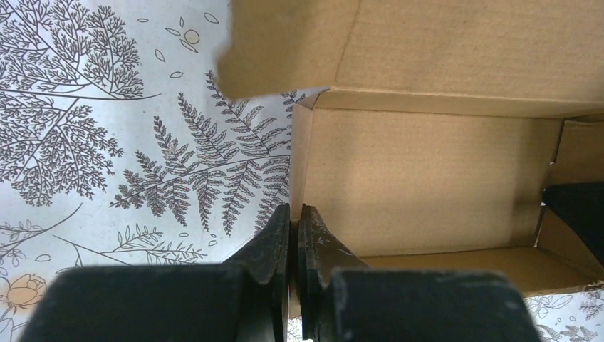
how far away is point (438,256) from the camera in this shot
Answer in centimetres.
20.0 centimetres
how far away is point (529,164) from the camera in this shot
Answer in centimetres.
19.8 centimetres
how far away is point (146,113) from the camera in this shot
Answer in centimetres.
16.1 centimetres
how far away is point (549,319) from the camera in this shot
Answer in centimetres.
24.2 centimetres
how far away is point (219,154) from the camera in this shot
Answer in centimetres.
17.2 centimetres
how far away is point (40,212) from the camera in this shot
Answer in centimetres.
15.7 centimetres
